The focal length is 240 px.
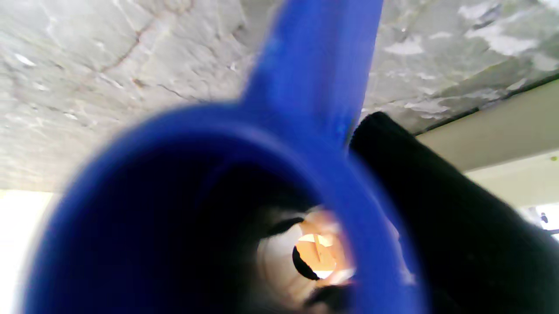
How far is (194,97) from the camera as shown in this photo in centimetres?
13.4

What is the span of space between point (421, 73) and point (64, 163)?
1.004ft

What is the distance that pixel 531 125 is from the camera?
120mm

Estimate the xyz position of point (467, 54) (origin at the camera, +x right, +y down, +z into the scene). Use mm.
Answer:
(87, -47, 105)

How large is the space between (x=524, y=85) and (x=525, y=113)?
15mm

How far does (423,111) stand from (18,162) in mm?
358

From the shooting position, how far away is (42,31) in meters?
0.091

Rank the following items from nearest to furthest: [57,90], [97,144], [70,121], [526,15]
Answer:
[526,15] < [57,90] < [70,121] < [97,144]

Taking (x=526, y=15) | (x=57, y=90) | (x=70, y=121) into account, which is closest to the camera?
(x=526, y=15)

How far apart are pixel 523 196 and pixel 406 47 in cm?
28.0

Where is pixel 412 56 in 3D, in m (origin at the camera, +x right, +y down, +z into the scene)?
(0.062, -0.046, 0.106)

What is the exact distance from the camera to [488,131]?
13.6 centimetres

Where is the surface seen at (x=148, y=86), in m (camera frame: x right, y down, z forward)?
(-0.066, -0.038, 0.125)

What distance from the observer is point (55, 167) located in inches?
9.58

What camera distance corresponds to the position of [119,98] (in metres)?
0.134

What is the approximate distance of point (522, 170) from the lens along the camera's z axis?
0.835 feet

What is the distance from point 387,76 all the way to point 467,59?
0.112 feet

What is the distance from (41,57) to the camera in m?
0.104

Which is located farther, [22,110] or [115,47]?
[22,110]

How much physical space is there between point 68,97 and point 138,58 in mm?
62

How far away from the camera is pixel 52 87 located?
12.4 cm

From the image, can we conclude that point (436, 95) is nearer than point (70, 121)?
Yes

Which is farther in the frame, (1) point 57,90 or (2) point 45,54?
(1) point 57,90
